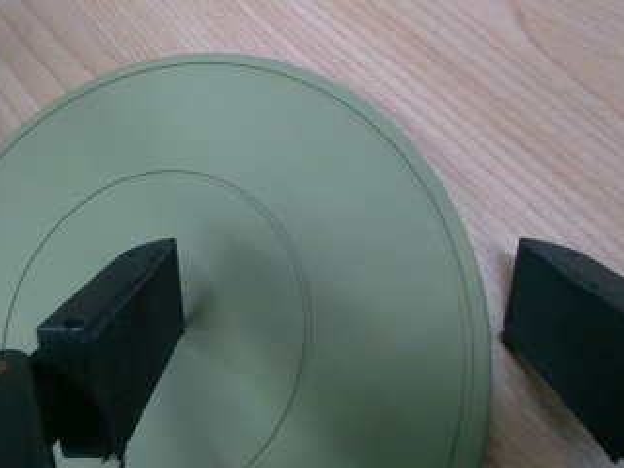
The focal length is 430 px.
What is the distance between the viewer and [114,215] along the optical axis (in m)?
0.12

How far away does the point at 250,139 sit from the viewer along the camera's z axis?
0.11 meters

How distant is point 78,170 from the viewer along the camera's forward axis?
0.12 m

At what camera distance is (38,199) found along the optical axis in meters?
0.12

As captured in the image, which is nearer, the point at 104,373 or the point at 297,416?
the point at 104,373

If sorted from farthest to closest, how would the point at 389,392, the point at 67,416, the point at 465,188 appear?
the point at 465,188 > the point at 389,392 > the point at 67,416

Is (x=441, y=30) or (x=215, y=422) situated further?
(x=441, y=30)

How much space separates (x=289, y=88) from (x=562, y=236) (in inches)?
3.14

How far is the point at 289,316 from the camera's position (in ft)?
0.32

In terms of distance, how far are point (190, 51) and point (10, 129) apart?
0.07 m

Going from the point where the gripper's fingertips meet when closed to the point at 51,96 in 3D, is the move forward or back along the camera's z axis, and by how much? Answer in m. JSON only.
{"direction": "forward", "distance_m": 0.039}

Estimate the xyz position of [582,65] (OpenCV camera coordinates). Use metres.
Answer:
(0.073, -0.046, 0.114)

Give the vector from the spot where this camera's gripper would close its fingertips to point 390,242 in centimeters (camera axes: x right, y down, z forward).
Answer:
(1.0, -0.4, -1.4)

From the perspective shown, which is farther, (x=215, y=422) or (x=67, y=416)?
(x=215, y=422)

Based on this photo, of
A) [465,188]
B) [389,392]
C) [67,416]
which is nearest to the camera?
[67,416]

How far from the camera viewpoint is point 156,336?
77mm

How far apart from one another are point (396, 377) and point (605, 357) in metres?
0.04

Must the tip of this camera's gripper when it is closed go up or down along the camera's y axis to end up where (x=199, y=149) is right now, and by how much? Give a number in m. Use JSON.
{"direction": "up", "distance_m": 0.029}

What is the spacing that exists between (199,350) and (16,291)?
0.189 feet

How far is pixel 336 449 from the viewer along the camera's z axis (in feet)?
0.29

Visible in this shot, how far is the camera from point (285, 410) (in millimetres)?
94

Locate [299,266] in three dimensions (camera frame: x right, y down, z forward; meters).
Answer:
(-0.003, 0.008, 0.101)

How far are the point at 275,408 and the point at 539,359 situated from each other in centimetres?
5.5

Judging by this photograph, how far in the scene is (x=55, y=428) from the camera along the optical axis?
0.199 feet

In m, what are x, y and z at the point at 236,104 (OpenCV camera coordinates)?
(-0.021, -0.036, 0.117)

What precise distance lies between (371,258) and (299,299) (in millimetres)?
19

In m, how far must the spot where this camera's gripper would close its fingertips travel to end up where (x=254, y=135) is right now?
0.04
